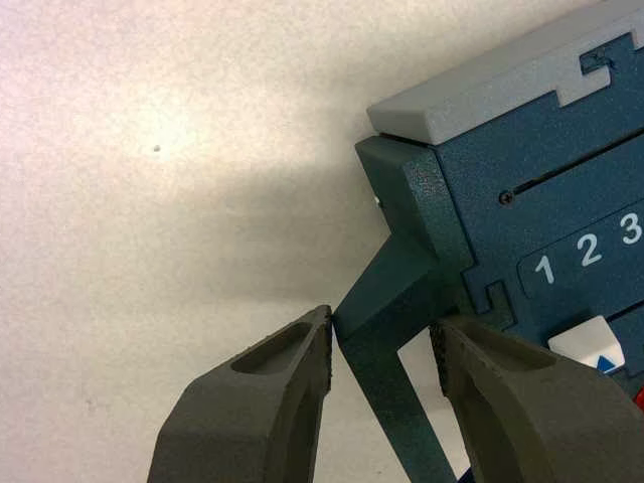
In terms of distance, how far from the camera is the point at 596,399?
2.82 inches

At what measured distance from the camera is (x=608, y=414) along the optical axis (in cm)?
6.8

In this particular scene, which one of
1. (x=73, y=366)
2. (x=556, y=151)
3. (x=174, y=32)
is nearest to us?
(x=556, y=151)

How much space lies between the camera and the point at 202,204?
0.638ft

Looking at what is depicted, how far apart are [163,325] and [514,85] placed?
0.580 feet

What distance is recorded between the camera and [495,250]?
0.12 metres

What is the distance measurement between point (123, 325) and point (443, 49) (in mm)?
189

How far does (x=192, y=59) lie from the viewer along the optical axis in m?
0.18

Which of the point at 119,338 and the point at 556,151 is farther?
the point at 119,338

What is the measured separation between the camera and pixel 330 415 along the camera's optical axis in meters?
0.23

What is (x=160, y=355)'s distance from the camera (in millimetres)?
212

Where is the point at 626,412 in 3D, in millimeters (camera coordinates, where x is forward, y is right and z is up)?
(68, 51, -28)

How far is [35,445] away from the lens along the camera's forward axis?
0.720 feet

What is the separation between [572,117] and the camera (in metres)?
0.12

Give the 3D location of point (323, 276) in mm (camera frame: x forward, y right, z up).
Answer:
(209, 1, -17)

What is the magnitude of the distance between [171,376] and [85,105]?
0.418 feet

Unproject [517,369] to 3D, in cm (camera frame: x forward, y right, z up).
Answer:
(8.8, 4.1, -2.7)

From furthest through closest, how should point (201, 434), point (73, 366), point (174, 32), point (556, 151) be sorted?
point (73, 366) > point (174, 32) > point (556, 151) > point (201, 434)

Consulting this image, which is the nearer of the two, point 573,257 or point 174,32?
point 573,257

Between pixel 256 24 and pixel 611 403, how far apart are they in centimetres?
17.4

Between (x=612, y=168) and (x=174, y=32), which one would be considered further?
(x=174, y=32)
